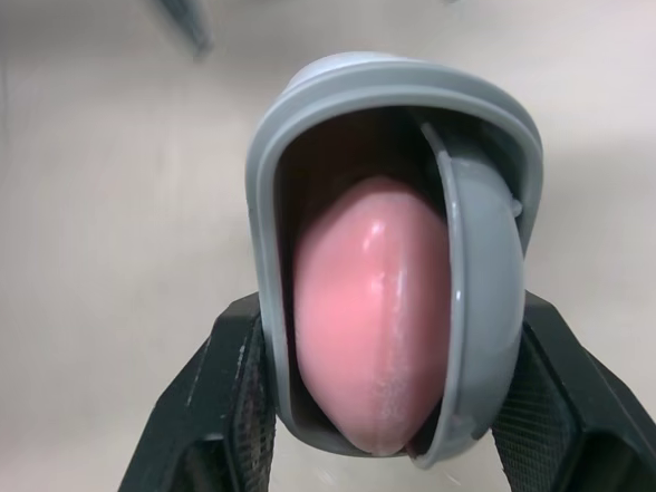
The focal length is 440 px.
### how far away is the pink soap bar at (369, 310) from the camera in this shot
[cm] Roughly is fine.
6 cm.

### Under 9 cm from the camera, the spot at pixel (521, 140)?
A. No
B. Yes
B.

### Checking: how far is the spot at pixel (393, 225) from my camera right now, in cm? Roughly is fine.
6 cm.

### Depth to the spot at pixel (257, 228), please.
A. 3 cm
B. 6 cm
B.

